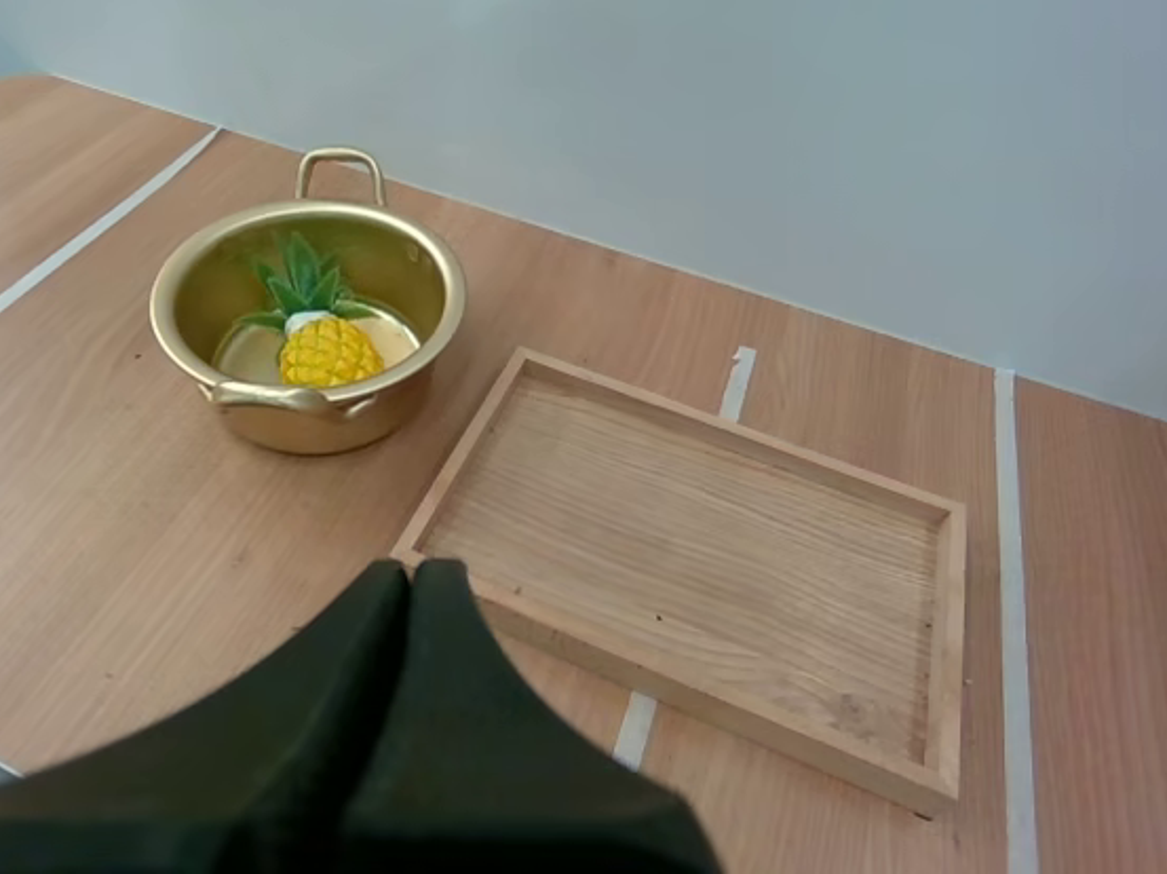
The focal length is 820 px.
From one end to the other, the empty wooden tray seen at x=703, y=560 is roughly 26.0 centimeters.
In this image, the depth of the empty wooden tray seen at x=703, y=560 is roughly 41.3 centimeters.
The gold pot seen at x=275, y=421 is at a depth of 41.3 centimeters.
The actual distance between the gold pot seen at x=275, y=421 and the empty wooden tray seen at x=703, y=560 is close to 22.8 centimeters.
